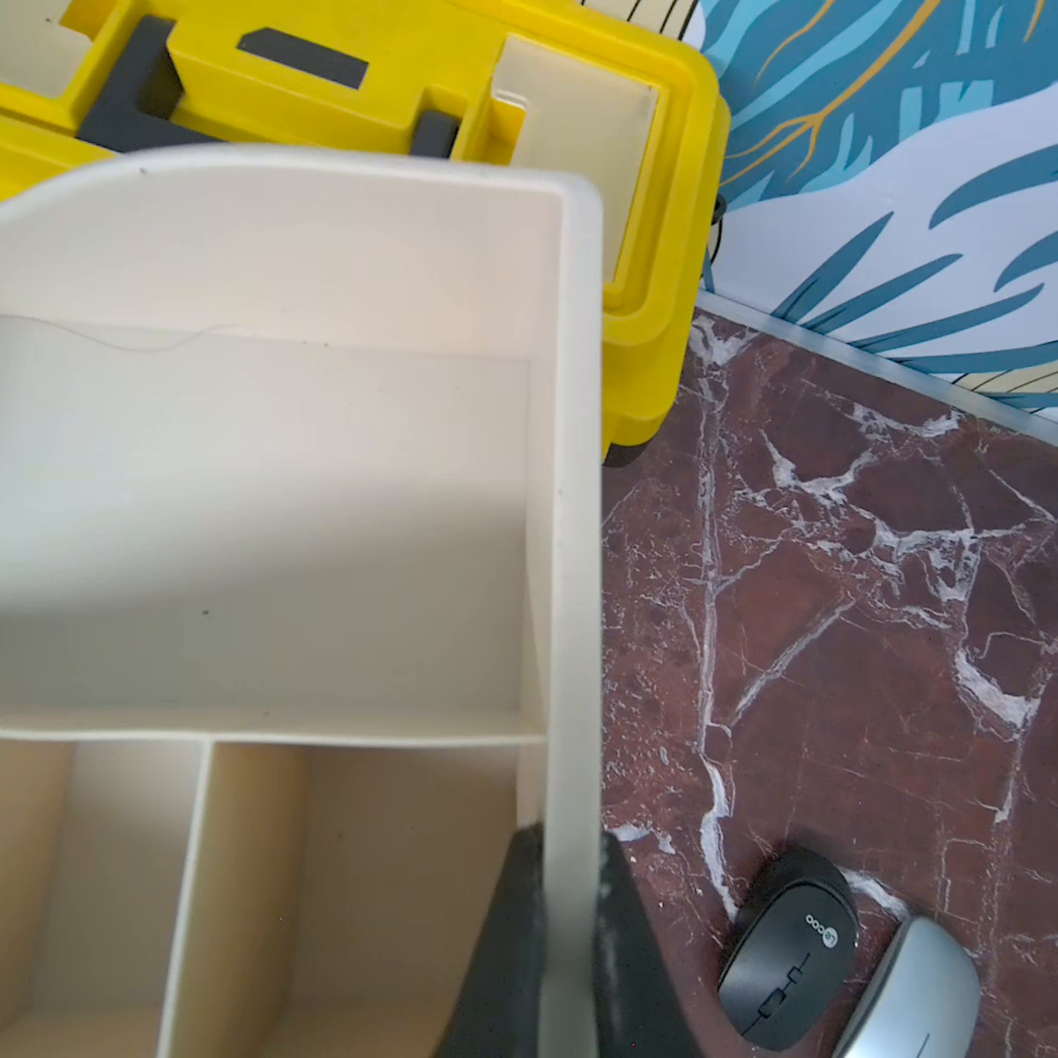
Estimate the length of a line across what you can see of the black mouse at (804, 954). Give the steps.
Real span ≈ 6.5 cm
Edge pixels: (740, 933), (852, 971)
Apparent span = √((852 − 740)² + (971 − 933)²) = 118 px
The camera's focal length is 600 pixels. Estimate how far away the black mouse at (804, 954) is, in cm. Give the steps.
Depth = focal length × real span / apparent span = 600 × 6.5 / 118 = 33.1 cm
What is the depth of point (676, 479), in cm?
41.6
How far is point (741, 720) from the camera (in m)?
0.385
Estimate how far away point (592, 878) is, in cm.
7.8
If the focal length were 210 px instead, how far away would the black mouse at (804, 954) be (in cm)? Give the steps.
Depth = focal length × real span / apparent span = 210 × 6.5 / 118 = 11.6 cm
